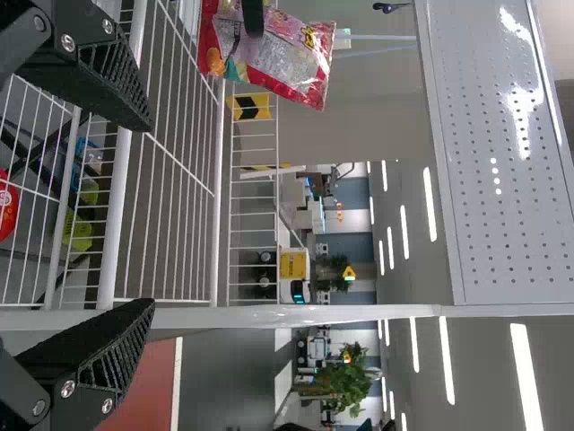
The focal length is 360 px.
1. Can you see the bag?
Yes
